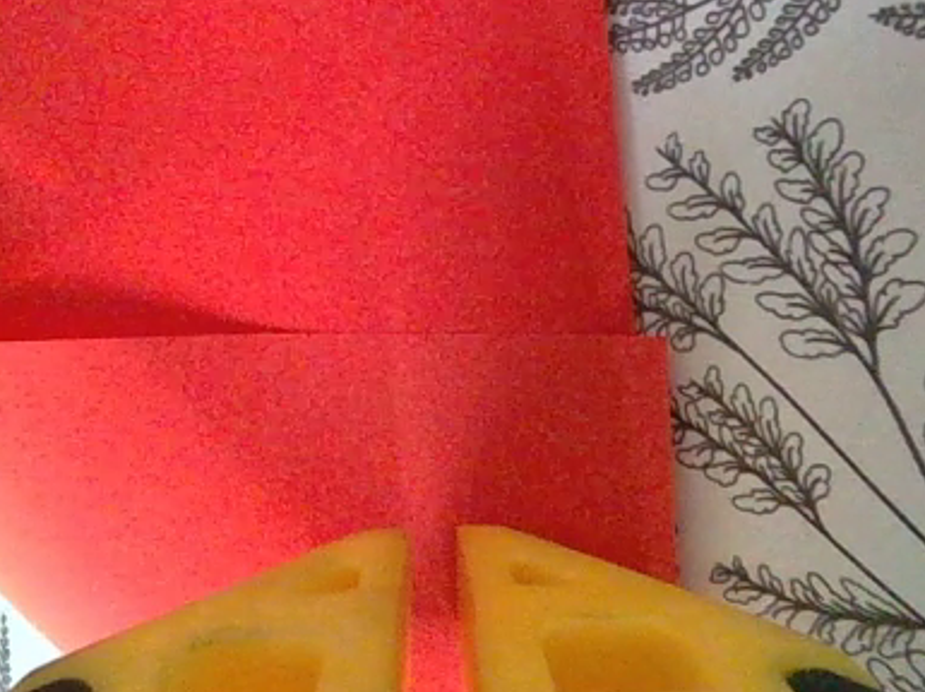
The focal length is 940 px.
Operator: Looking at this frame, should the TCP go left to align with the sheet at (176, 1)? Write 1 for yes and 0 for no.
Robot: 1
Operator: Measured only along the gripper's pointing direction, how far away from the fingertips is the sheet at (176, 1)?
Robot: Close to 4.1cm.
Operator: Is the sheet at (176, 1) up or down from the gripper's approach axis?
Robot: Go up.
